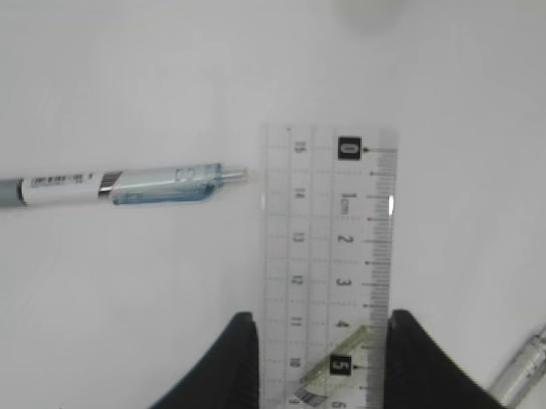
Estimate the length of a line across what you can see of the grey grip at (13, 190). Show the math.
Physical size ≈ 1.2 cm
Endpoints: (13, 179), (13, 206)
Size in the image = 206 − 179 = 27 px
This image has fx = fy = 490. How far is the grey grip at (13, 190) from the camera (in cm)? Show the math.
Distance from the camera = focal length × physical size / size in the image = 490 × 1.2 / 27 = 21.8 cm
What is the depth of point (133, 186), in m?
0.219
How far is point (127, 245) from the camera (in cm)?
23.0
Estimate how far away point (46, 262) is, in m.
0.227
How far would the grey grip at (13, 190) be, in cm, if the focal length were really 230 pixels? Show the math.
Distance from the camera = focal length × physical size / size in the image = 230 × 1.2 / 27 = 10.2 cm
